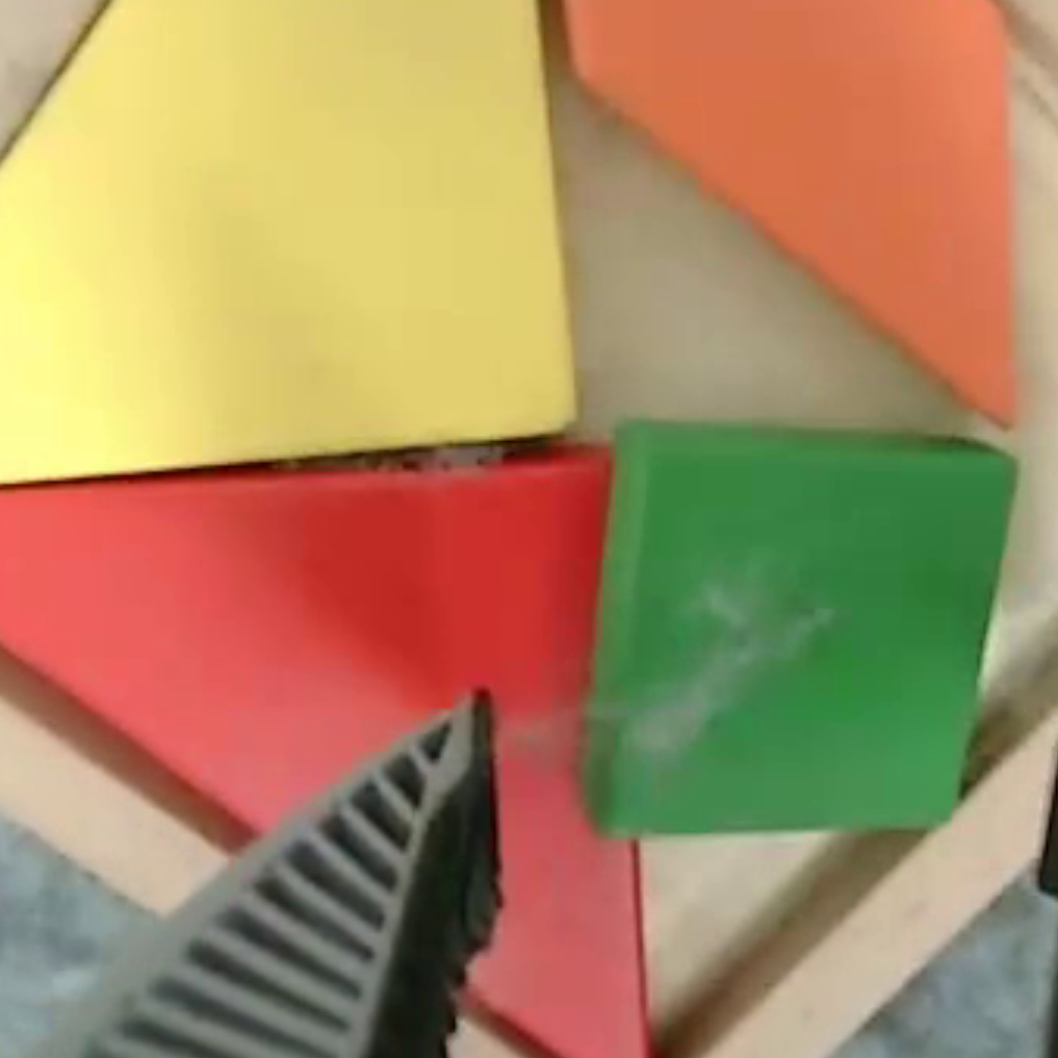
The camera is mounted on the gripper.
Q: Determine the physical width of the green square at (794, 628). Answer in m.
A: About 0.035 m.
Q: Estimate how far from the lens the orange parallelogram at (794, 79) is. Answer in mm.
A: Approximately 114 mm.
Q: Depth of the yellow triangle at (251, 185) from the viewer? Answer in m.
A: The camera is 0.117 m from the yellow triangle at (251, 185).
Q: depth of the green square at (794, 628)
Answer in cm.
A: About 12.4 cm from the camera.
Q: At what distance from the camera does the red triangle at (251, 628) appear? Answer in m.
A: Depth: 0.130 m.
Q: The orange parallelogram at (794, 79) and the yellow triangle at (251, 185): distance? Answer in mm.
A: It comes to 46 mm.
